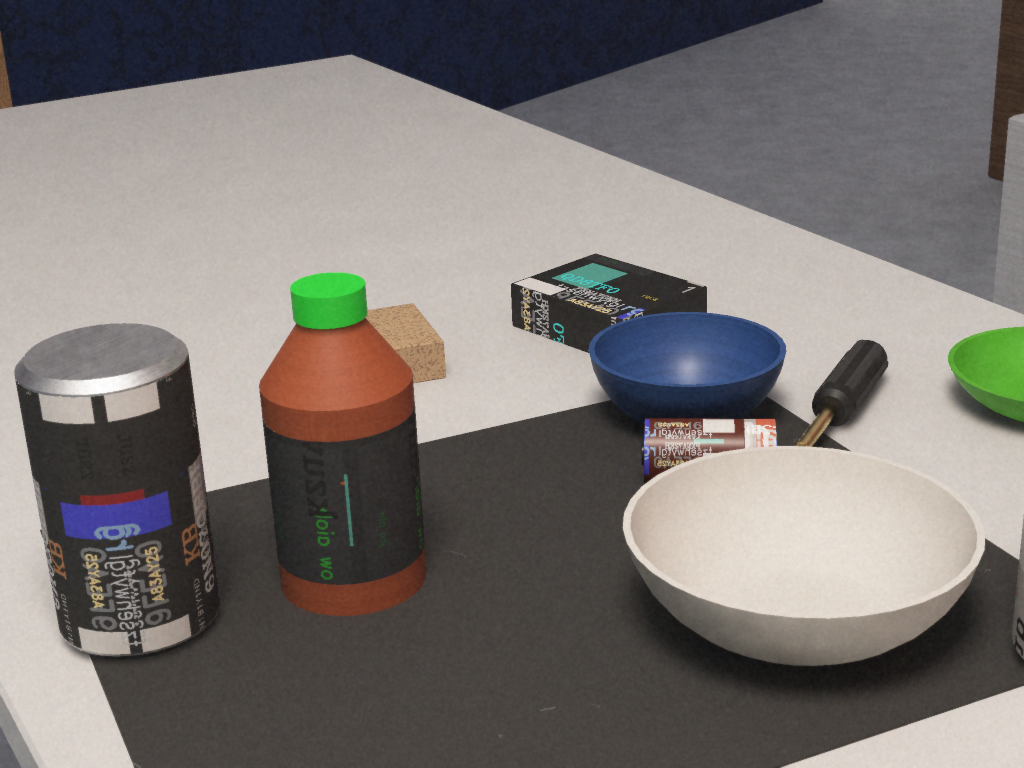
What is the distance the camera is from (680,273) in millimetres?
1042

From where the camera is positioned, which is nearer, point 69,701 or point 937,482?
point 69,701

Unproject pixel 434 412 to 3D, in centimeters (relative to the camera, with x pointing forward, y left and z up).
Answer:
(85.8, 4.1, -1.5)

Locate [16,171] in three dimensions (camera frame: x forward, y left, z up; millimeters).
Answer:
(1329, 408, 175)

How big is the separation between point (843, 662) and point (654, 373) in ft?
0.936

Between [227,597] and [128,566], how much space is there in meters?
0.071

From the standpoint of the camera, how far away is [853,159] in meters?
3.757

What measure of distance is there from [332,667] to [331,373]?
0.116 m

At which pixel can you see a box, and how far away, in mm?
(597, 298), 927 mm

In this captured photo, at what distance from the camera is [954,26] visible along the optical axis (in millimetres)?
5080

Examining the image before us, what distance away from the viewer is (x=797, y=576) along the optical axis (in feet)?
2.228

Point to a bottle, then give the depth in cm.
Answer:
(342, 456), 64.2 cm

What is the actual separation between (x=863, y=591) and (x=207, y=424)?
1.200 feet

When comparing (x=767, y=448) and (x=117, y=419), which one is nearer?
(x=117, y=419)

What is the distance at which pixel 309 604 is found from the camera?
0.675 metres

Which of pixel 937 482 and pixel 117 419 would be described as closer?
pixel 117 419

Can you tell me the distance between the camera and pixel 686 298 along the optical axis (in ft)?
3.050

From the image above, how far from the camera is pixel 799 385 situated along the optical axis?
872 millimetres

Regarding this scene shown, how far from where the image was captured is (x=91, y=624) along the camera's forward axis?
2.096 ft
